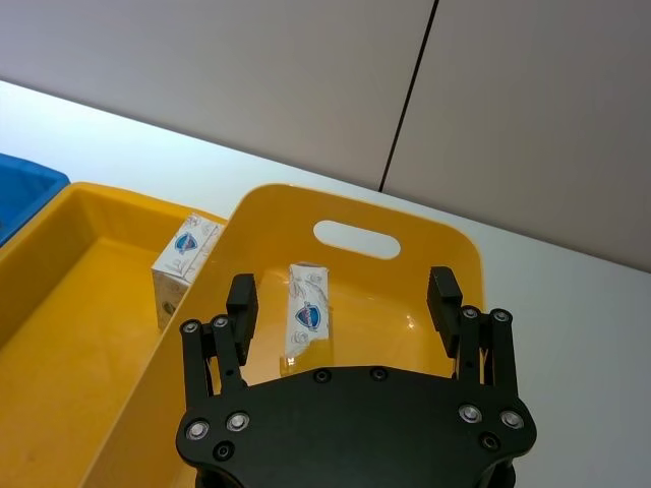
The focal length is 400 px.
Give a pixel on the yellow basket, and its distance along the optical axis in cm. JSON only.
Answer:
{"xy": [417, 255], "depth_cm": 35.4}

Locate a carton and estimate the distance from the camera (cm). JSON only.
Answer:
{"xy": [306, 306], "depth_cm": 27.3}

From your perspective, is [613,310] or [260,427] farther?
[613,310]

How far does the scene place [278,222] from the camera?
1.174ft

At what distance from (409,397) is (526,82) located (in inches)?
15.22

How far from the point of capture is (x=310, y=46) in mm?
440

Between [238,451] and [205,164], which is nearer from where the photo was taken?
[238,451]

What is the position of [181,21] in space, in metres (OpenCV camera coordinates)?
(-0.171, -0.260, 0.465)

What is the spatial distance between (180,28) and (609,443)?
614mm

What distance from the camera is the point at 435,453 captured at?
0.095 metres

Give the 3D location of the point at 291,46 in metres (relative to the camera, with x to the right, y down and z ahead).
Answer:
(-0.040, -0.221, 0.447)

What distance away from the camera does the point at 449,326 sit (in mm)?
155

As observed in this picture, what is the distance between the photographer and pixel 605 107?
381mm

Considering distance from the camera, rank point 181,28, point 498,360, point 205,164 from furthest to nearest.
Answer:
point 205,164, point 181,28, point 498,360

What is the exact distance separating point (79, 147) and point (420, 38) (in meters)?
0.447

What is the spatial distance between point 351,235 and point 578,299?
26.5cm

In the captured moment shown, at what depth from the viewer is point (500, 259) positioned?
46.6 cm

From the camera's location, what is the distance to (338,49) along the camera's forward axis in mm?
432

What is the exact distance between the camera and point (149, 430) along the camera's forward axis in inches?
9.08
